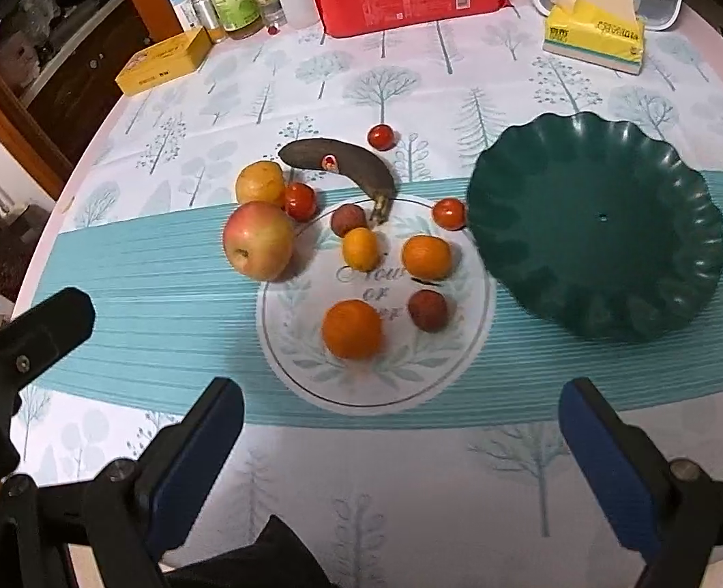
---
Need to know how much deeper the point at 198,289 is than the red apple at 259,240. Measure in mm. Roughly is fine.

59 mm.

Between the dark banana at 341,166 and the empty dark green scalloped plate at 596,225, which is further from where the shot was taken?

The dark banana.

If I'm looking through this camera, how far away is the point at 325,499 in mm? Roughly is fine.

280 mm.

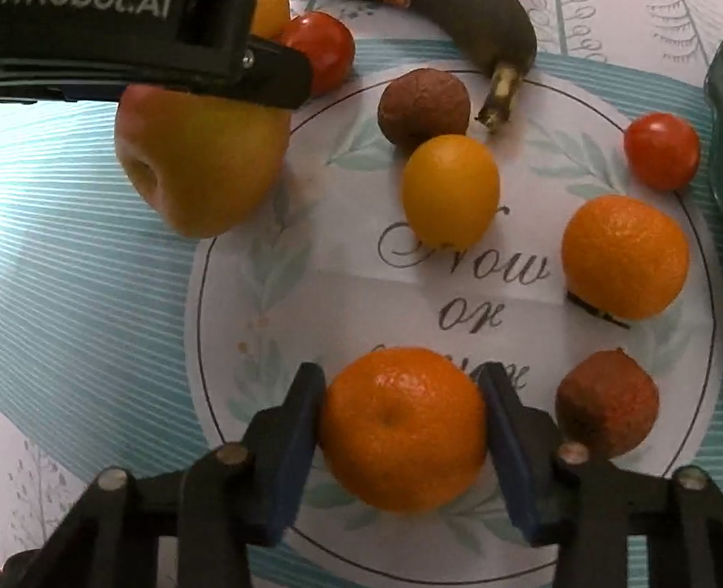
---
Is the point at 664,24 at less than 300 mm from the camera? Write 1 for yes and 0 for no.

1

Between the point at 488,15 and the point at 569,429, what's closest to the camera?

The point at 569,429.

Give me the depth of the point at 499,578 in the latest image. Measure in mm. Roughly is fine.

111 mm.

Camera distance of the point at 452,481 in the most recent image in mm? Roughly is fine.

96 mm.

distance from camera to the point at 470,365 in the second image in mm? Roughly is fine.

129 mm.

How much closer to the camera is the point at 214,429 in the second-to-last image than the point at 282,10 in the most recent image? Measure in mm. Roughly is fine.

41 mm.

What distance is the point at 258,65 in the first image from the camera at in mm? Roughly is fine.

577 mm.

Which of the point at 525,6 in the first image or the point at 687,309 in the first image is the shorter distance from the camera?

The point at 687,309 in the first image.

